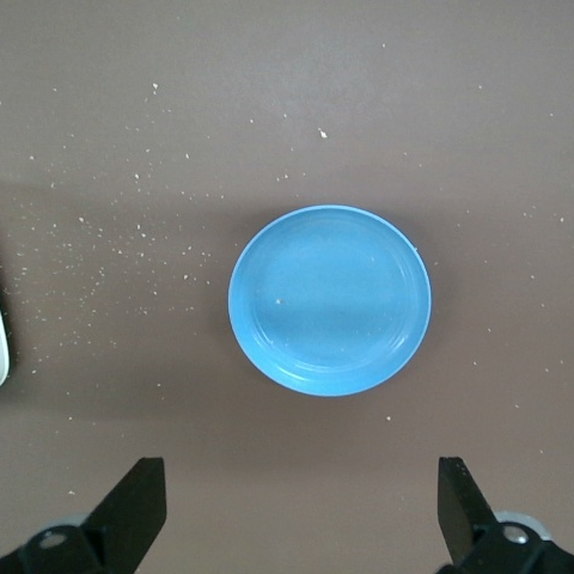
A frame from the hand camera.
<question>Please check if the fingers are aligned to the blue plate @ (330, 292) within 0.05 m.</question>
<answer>yes</answer>
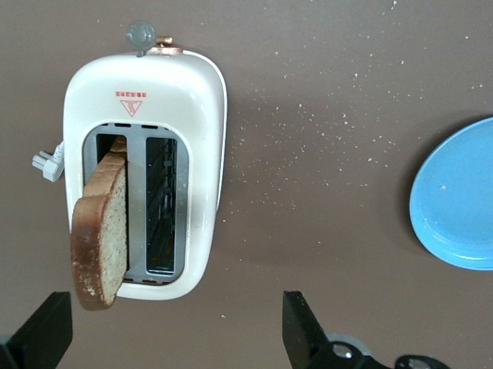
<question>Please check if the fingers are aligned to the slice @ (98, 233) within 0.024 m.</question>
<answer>no</answer>
